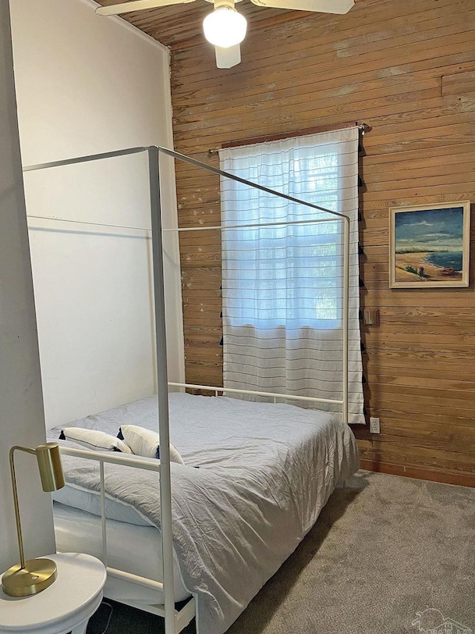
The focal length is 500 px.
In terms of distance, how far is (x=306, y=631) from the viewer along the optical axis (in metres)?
1.98

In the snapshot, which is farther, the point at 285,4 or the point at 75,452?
the point at 285,4

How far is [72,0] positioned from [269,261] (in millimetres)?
2093

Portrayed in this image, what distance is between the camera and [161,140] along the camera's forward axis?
4028mm

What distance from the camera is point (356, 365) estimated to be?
347 cm

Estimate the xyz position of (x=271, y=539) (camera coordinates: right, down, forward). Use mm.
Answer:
(146, 970, 2187)

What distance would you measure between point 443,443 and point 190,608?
218 centimetres

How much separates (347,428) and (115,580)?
1812 mm

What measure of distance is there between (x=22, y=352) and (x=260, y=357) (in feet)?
7.78

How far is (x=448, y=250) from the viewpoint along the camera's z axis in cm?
318

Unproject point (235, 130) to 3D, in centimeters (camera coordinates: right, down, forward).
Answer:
(-1, -141, 386)

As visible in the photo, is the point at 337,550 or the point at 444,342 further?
the point at 444,342

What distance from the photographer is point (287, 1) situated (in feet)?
7.25

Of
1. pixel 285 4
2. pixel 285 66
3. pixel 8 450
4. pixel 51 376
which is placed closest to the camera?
pixel 8 450

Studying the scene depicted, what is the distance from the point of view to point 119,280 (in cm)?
357

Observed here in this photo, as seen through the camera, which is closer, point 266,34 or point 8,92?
point 8,92

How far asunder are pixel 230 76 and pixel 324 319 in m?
1.97

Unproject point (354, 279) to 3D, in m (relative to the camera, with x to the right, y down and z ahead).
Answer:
(0.80, -0.25, 3.44)

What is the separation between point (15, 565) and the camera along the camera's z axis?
1479 mm

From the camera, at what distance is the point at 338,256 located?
3486 millimetres

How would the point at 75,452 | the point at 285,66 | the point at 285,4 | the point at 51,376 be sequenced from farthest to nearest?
the point at 285,66
the point at 51,376
the point at 285,4
the point at 75,452

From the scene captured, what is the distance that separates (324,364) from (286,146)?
1.57 metres

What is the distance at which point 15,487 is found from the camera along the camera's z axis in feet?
4.73
